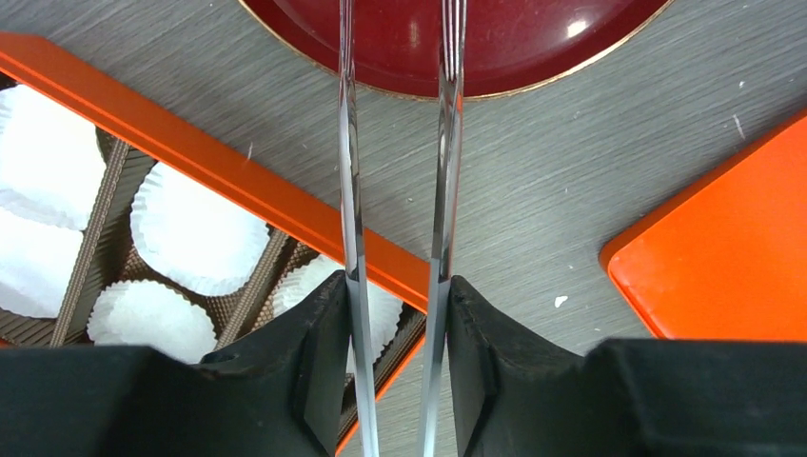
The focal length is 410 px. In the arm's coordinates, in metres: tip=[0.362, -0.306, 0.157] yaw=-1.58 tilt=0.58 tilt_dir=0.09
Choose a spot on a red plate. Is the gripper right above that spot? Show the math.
Red plate: at (536, 38)
Spot straight below the gripper: (412, 199)
Gap right in the image ≈ 0.071 m
Gap up in the image ≈ 0.099 m
Image right, in the arm's axes = (cos(yaw), sin(yaw)) = (cos(-1.58), sin(-1.58)) = (-0.009, -1.000)
Image up, in the arm's axes = (-sin(yaw), cos(yaw)) = (1.000, -0.009)
Move = gap right * image right + gap up * image up = 0.071 * (-0.009, -1.000) + 0.099 * (1.000, -0.009) = (0.098, -0.072) m
Target = tip + move = (0.362, -0.306) + (0.098, -0.072) = (0.460, -0.378) m
Length of the move = sqrt(0.098^2 + (-0.072)^2) = 0.122 m
Lined up (within 0.02 m)? 0.122 >= 0.02, so no
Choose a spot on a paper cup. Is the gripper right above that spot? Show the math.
Paper cup: at (144, 314)
Spot straight below the gripper: (412, 199)
Gap right in the image ≈ -0.208 m
Gap up in the image ≈ -0.092 m
Image right, in the arm's axes = (cos(yaw), sin(yaw)) = (cos(-1.58), sin(-1.58)) = (-0.009, -1.000)
Image up, in the arm's axes = (-sin(yaw), cos(yaw)) = (1.000, -0.009)
Move = gap right * image right + gap up * image up = -0.208 * (-0.009, -1.000) + (-0.092) * (1.000, -0.009) = (-0.090, 0.209) m
Target = tip + move = (0.362, -0.306) + (-0.090, 0.209) = (0.272, -0.097) m
Length of the move = sqrt((-0.090)^2 + 0.209^2) = 0.228 m
Lined up (within 0.02 m)? 0.228 >= 0.02, so no
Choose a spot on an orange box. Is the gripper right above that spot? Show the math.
Orange box: at (704, 266)
Spot straight below the gripper: (412, 199)
Gap right in the image ≈ 0.199 m
Gap up in the image ≈ -0.044 m
Image right, in the arm's axes = (cos(yaw), sin(yaw)) = (cos(-1.58), sin(-1.58)) = (-0.009, -1.000)
Image up, in the arm's axes = (-sin(yaw), cos(yaw)) = (1.000, -0.009)
Move = gap right * image right + gap up * image up = 0.199 * (-0.009, -1.000) + (-0.044) * (1.000, -0.009) = (-0.046, -0.199) m
Target = tip + move = (0.362, -0.306) + (-0.046, -0.199) = (0.316, -0.505) m
Length of the move = sqrt((-0.046)^2 + (-0.199)^2) = 0.204 m
Lined up (within 0.02 m)? 0.204 >= 0.02, so no
